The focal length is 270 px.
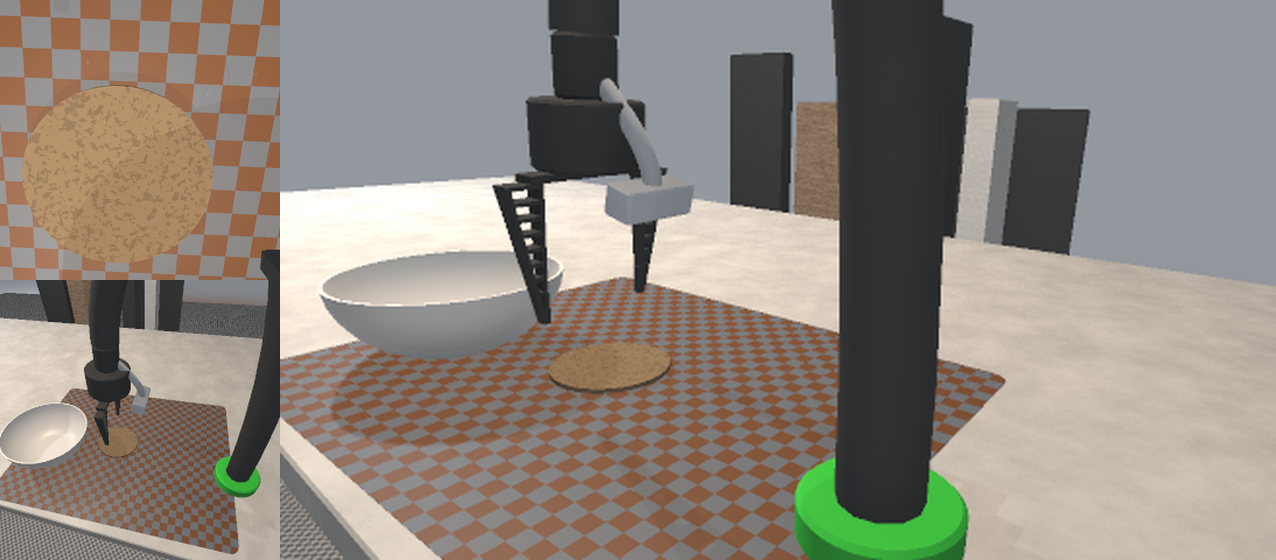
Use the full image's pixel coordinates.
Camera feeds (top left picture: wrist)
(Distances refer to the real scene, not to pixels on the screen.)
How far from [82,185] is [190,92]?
73 mm

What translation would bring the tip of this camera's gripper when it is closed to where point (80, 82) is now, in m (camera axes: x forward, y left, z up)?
(0.038, 0.025, 0.070)

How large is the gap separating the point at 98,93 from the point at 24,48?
0.04m

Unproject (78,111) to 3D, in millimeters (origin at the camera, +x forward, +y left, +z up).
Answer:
(133, 30, 14)

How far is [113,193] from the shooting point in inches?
5.68

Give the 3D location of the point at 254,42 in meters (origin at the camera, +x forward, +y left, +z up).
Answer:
(0.131, -0.053, 0.045)

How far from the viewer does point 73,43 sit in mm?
128

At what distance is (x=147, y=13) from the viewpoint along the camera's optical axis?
0.413 feet

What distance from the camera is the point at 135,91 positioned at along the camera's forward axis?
0.13 metres

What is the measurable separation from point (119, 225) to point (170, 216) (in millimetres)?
28

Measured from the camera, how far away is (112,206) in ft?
0.48

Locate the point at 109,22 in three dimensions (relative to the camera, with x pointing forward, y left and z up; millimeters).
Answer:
(126, 14, 55)

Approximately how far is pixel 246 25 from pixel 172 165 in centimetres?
7.5

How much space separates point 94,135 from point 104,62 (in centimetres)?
3.6

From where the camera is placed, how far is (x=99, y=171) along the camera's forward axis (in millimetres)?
141

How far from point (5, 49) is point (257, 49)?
0.12 meters

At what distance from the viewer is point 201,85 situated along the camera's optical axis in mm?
135

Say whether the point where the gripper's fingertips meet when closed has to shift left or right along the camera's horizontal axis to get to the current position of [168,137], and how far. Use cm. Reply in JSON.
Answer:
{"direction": "right", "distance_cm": 1.8}

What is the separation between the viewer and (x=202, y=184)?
14.4 centimetres

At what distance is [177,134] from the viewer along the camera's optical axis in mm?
137
